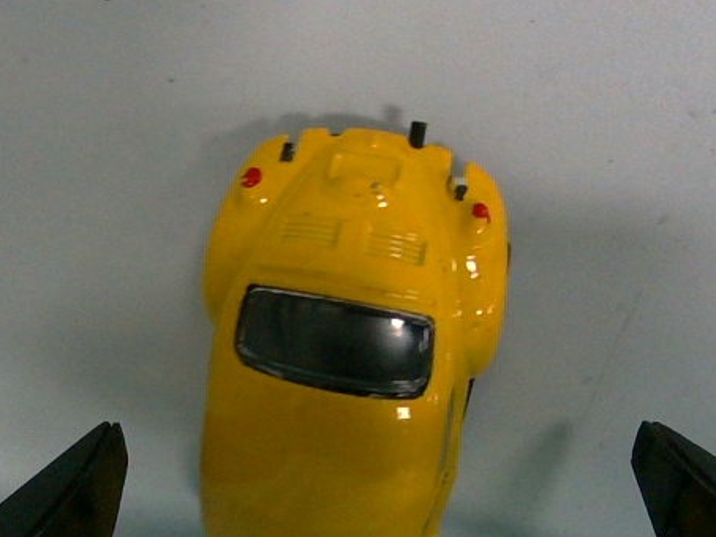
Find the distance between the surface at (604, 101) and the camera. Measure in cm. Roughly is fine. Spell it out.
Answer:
Nine centimetres
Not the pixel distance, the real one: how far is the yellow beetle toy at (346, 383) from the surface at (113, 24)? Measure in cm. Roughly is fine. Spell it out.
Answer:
Six centimetres
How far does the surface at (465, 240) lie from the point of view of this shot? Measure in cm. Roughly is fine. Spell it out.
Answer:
Eight centimetres
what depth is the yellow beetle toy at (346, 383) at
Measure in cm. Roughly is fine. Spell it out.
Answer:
Seven centimetres
